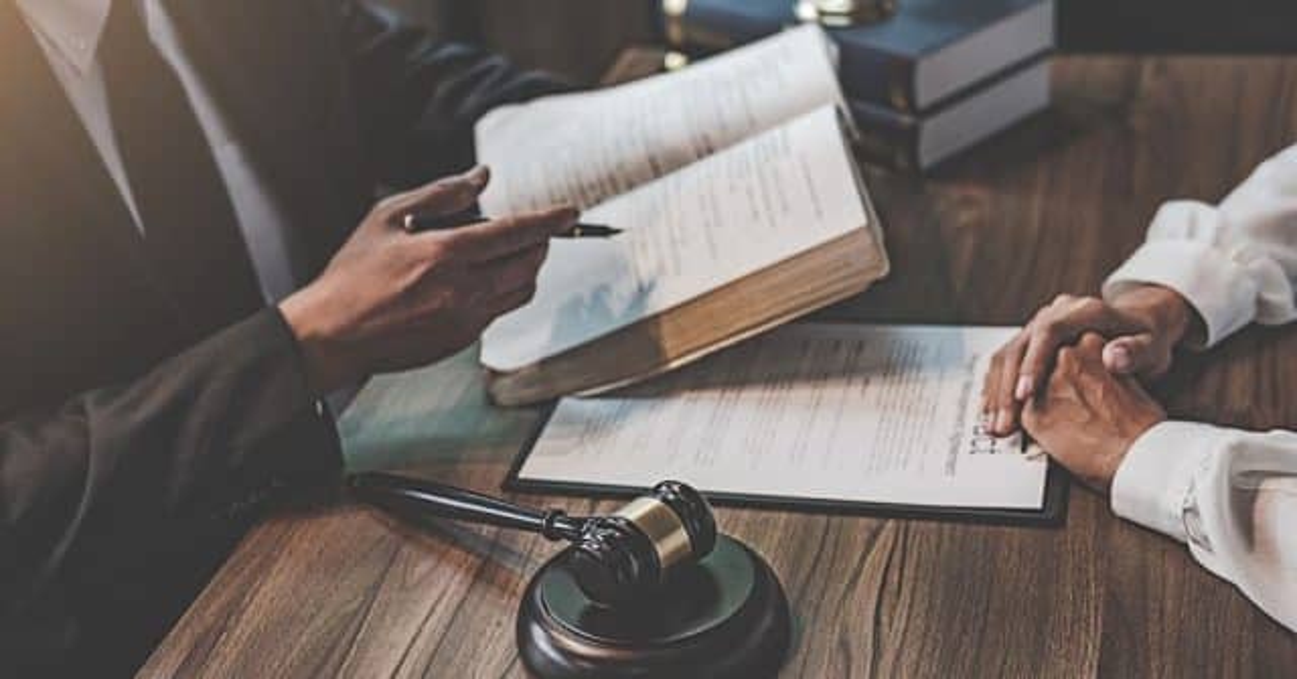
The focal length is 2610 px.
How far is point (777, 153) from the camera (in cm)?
161.1
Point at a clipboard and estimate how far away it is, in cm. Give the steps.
Location: (809, 503)
Edge pixels: (509, 475), (1064, 515)
Apparent size = sqrt((1064 - 509)^2 + (515 - 475)^2) = 556 px
Real size: about 29.3 cm
Distance from the camera = focal length * real size / apparent size = 2610 * 29.3 / 556 = 137.5 cm
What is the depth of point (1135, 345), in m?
1.462
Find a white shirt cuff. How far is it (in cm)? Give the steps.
Location: (1190, 270)
Edge pixels: (1150, 230), (1251, 321)
Apparent size = sqrt((1251 - 1150)^2 + (321 - 230)^2) = 136 px
Real size: about 8.0 cm
Distance from the camera = focal length * real size / apparent size = 2610 * 8.0 / 136 = 153.5 cm
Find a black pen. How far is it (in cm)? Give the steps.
Location: (479, 217)
Edge pixels: (402, 219), (621, 232)
Apparent size = sqrt((621 - 402)^2 + (232 - 219)^2) = 219 px
Real size: about 13.0 cm
Distance from the camera = focal length * real size / apparent size = 2610 * 13.0 / 219 = 154.9 cm
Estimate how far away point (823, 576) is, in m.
1.352
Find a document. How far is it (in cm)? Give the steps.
Location: (809, 422)
Edge pixels: (538, 438), (1032, 446)
Apparent size = sqrt((1032 - 538)^2 + (446 - 438)^2) = 494 px
Real size: about 27.9 cm
Distance from the camera = focal length * real size / apparent size = 2610 * 27.9 / 494 = 147.4 cm
